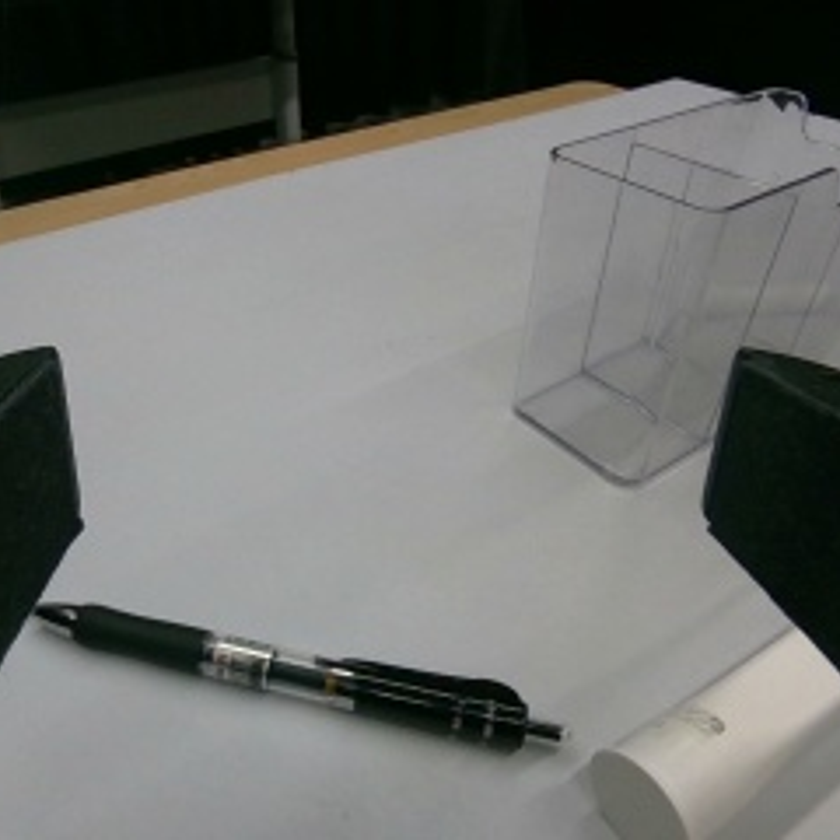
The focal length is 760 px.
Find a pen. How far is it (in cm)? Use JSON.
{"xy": [460, 708], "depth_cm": 19.4}
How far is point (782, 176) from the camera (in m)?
0.299
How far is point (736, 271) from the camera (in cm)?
22.2
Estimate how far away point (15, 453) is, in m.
0.082
